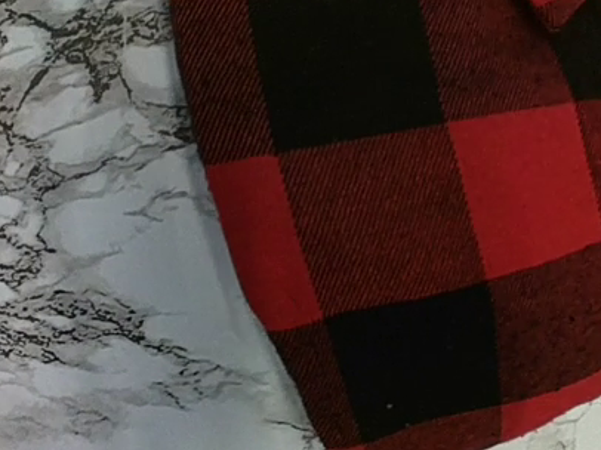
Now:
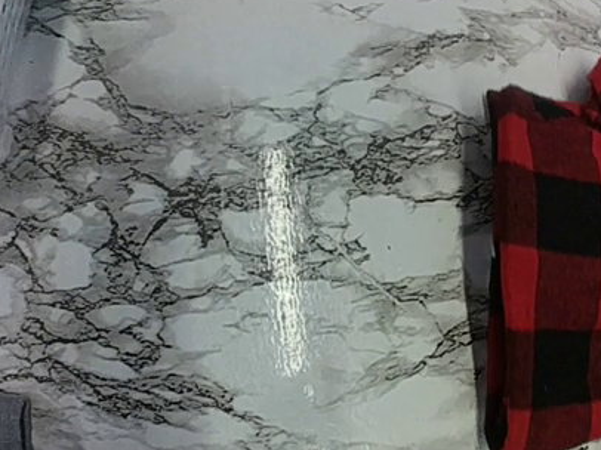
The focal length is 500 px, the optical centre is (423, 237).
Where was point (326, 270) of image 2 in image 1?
hidden
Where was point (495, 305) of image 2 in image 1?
moved
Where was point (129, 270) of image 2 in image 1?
[0, 147]
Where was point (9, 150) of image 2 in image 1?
out of view
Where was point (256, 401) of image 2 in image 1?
[176, 324]
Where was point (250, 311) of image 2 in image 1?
[162, 190]
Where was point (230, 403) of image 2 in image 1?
[139, 328]
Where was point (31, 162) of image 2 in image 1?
out of view
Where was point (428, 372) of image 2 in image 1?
hidden
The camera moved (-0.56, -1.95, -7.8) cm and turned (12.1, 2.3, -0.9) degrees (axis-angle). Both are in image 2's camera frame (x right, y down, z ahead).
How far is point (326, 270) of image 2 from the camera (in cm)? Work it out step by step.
Same point in image 1: hidden, so can't triangulate
Estimated depth: about 22.1 cm
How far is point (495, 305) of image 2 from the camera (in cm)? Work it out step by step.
Same point in image 1: it moved, so can't triangulate
Estimated depth: about 22.6 cm
